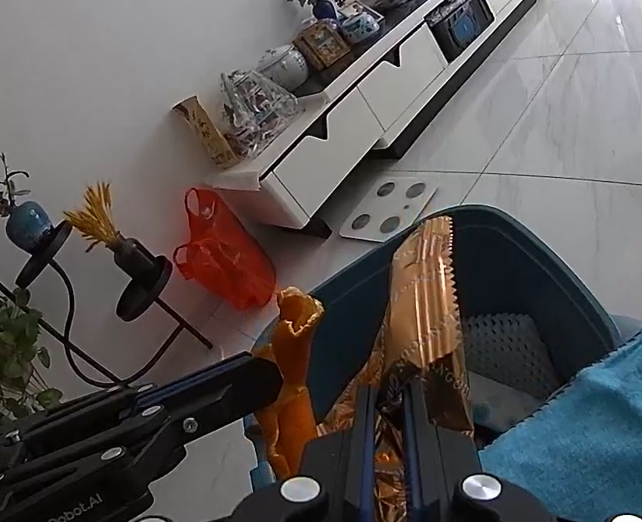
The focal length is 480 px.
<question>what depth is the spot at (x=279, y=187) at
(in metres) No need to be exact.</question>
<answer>~1.5 m</answer>
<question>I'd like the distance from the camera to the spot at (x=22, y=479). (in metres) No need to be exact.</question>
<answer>~0.1 m</answer>
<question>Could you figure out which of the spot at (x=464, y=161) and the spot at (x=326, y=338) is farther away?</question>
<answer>the spot at (x=464, y=161)</answer>
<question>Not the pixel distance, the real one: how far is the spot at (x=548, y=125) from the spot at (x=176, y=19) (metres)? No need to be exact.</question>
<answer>~1.3 m</answer>
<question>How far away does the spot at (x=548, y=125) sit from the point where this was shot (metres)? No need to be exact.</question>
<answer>~1.4 m</answer>
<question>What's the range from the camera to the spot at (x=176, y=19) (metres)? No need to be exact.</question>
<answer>~1.5 m</answer>
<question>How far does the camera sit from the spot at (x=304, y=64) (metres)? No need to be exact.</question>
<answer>~1.7 m</answer>
